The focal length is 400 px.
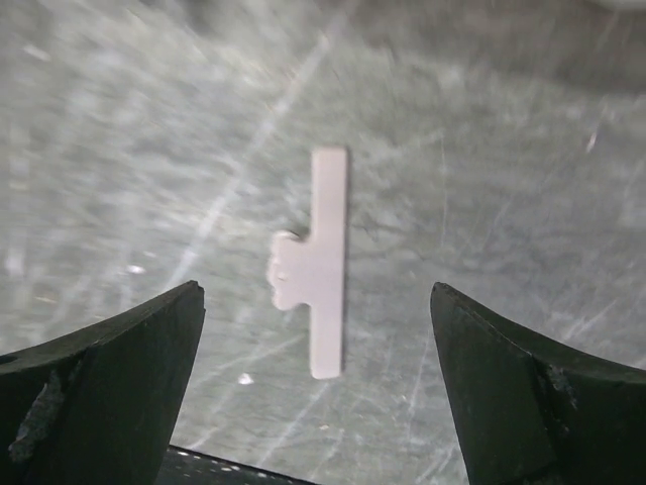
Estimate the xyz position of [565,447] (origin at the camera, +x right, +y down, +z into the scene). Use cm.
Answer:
(3.8, 3.4, 6.4)

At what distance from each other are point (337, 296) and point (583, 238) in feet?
0.50

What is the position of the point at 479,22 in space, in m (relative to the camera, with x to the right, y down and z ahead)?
(0.081, -0.118, 0.213)

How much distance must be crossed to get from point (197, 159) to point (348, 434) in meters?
0.22

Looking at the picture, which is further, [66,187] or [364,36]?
[66,187]

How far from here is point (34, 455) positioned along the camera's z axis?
0.221 feet

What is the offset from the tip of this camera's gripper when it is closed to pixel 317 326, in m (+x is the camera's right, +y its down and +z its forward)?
(-0.003, 0.038, 0.112)

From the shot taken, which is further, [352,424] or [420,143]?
[352,424]

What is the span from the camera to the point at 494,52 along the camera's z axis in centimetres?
21.6

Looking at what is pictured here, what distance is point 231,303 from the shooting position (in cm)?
26.6

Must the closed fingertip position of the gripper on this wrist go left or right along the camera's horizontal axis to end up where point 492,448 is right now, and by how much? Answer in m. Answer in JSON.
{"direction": "right", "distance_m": 0.043}

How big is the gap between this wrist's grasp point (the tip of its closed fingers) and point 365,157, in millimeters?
113

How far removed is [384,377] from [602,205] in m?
0.17

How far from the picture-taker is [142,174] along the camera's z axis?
249 millimetres

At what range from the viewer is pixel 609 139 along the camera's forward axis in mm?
223

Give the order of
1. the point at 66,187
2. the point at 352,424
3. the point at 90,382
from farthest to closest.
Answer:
the point at 352,424
the point at 66,187
the point at 90,382

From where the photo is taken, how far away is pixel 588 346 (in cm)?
25.3

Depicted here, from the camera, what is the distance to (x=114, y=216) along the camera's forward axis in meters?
0.26

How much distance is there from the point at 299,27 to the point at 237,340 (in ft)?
0.66

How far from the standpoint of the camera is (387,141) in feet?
0.76

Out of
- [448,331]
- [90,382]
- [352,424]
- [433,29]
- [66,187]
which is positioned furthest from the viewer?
[352,424]

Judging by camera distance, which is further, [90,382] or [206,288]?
[206,288]

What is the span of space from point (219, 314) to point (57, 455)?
199 millimetres

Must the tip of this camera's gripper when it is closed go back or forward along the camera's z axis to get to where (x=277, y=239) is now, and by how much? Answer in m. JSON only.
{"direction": "forward", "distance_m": 0.103}

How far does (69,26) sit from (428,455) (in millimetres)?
362

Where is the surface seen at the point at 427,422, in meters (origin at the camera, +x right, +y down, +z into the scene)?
(0.068, 0.127, 0.276)

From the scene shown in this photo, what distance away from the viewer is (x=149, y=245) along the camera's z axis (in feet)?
0.85
